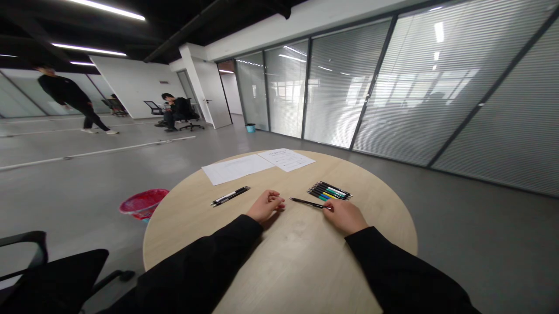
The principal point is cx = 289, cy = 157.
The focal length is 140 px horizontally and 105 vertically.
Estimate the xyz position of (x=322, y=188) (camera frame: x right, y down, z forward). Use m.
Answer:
(0.129, 0.164, 0.549)

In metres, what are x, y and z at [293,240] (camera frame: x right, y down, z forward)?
(0.010, 0.278, 0.351)

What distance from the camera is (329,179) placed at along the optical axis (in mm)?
628

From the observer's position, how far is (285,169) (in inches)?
27.34

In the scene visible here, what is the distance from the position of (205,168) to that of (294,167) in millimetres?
443

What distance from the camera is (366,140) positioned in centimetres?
310.0

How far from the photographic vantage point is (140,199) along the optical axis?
1.15 m

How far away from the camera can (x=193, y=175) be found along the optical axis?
24.46 inches

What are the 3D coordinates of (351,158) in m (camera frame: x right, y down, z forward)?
(1.105, 0.031, 2.499)

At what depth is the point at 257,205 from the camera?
1.243 feet

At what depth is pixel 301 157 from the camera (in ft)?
2.70

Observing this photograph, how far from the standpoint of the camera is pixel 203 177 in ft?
2.02

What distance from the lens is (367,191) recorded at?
0.55 metres
